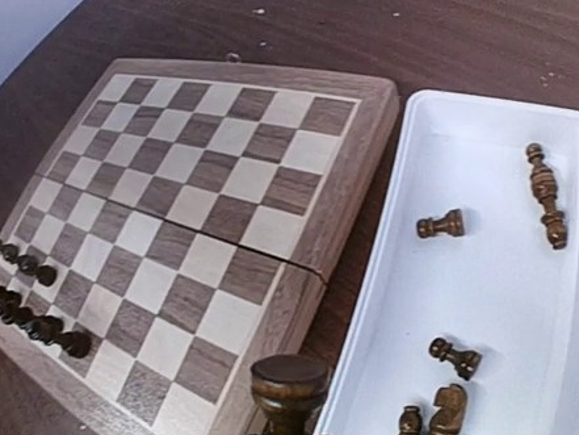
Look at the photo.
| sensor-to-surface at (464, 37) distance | 32.4 cm |
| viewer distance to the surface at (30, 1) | 55.4 cm |
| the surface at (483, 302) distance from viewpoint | 22.6 cm |
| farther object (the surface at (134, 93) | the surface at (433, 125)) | The surface at (134, 93) |
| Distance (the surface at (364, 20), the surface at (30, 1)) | 52.7 cm |
